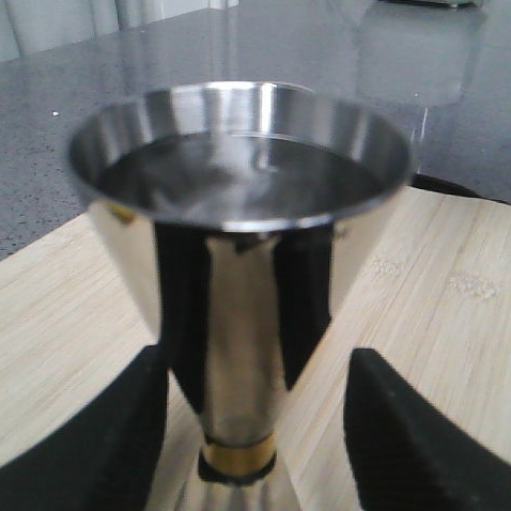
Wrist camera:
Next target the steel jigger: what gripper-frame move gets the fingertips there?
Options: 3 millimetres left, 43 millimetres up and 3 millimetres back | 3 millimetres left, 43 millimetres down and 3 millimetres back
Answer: 3 millimetres left, 43 millimetres up and 3 millimetres back
